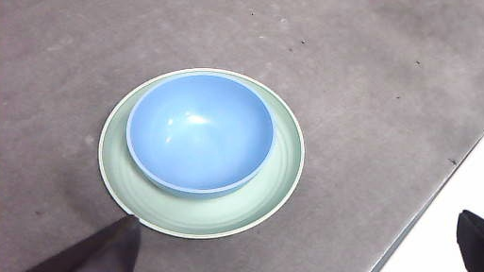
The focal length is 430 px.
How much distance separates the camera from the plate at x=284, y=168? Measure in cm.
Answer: 44.8cm or so.
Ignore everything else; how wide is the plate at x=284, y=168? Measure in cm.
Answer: 20.1cm or so.
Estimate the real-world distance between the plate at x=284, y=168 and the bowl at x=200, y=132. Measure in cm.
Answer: That's roughly 10.1cm.
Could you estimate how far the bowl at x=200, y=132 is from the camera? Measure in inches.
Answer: It's 18.4in away.
